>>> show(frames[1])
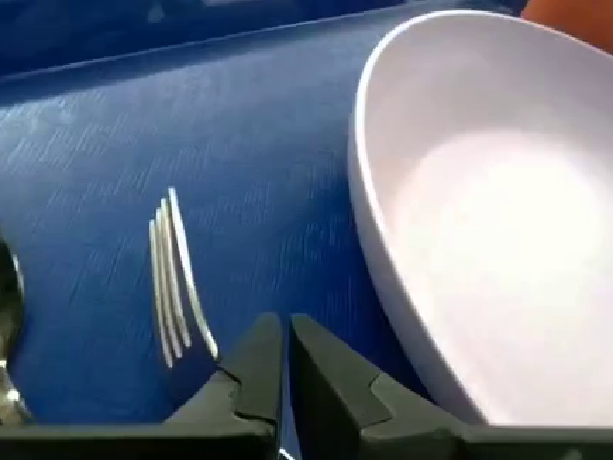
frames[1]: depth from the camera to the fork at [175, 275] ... 13 cm
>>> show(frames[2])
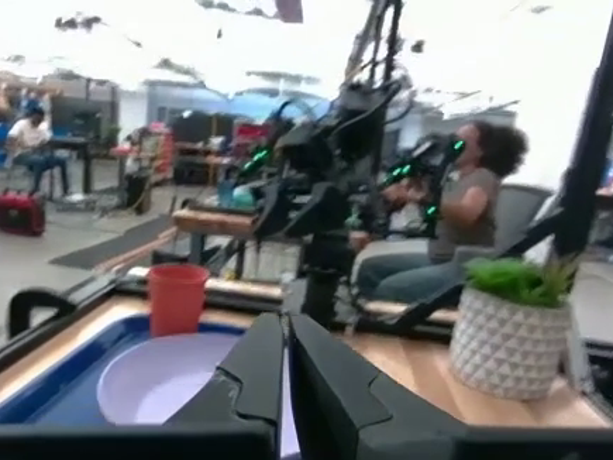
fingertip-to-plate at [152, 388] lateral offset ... left 12 cm
